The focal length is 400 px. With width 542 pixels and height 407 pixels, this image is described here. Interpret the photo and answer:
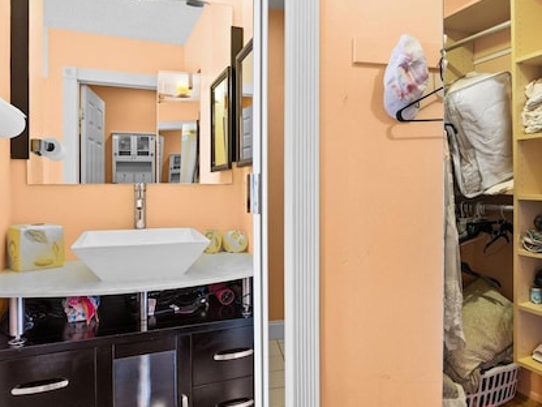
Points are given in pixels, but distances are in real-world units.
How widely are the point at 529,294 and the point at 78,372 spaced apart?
6.66ft

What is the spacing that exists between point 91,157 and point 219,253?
0.77m

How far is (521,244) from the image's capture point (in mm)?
1876

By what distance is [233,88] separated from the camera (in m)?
2.19

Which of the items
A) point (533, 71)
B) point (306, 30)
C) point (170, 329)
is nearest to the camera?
point (306, 30)

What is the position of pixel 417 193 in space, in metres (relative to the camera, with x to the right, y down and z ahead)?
(0.48, -0.03, 1.25)

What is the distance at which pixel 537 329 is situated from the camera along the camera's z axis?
1892 millimetres

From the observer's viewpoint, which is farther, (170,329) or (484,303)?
(484,303)

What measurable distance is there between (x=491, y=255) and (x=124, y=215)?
6.70ft

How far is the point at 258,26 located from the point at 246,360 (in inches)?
49.0

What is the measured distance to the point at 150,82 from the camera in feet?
6.91

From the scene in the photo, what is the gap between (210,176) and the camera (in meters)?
2.19

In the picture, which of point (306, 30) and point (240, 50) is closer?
point (306, 30)

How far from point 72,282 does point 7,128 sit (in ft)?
1.90

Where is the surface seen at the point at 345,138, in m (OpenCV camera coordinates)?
(0.24, -0.20, 1.21)

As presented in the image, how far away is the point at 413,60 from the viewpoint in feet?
3.70

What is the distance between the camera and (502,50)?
2133 millimetres

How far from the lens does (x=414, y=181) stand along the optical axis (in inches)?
49.3

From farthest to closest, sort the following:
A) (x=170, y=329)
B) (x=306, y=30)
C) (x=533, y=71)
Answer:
(x=533, y=71)
(x=170, y=329)
(x=306, y=30)

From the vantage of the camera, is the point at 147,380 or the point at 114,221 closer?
the point at 147,380

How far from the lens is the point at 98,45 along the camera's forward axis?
203 centimetres

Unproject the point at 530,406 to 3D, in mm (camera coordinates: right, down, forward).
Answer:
(1366, 1065, 1929)

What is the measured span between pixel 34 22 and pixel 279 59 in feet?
4.49
